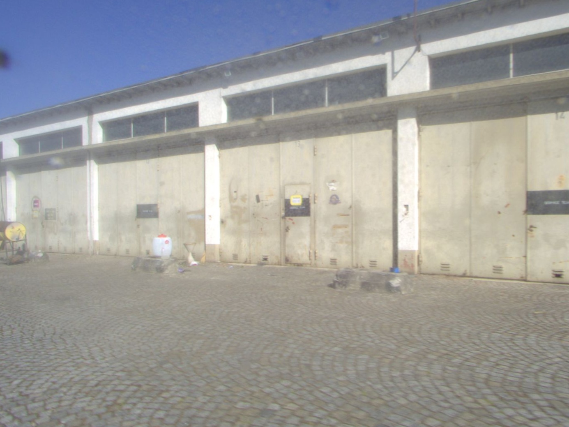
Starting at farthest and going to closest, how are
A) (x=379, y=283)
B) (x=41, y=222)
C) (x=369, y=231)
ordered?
(x=41, y=222) > (x=369, y=231) > (x=379, y=283)

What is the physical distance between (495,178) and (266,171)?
5890 mm

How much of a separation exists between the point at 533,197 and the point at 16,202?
20.3 m

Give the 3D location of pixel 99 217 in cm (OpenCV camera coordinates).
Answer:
(-696, 14, 1564)

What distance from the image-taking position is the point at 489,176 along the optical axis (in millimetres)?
8364

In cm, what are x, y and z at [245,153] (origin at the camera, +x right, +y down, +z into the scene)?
(-111, -167, 1190)

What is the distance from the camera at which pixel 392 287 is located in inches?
275

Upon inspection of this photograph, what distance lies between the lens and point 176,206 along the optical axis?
1342 cm

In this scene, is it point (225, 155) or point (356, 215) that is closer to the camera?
point (356, 215)

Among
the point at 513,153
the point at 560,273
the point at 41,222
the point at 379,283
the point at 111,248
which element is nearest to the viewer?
the point at 379,283

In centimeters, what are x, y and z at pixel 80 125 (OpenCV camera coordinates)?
(-791, -330, 1623)

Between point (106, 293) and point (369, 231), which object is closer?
point (106, 293)

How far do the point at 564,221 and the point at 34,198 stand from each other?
1942 cm

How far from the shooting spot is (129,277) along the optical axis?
379 inches

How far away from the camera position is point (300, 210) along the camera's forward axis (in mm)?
10846

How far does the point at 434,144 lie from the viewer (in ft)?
29.4

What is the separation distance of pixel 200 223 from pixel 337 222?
4748mm

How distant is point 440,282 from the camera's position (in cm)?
827

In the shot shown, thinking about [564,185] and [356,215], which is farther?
[356,215]

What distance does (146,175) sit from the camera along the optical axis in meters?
14.2

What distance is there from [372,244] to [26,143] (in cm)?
1660

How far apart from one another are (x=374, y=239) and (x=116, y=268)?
6.96 meters

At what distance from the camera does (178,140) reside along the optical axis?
44.0ft
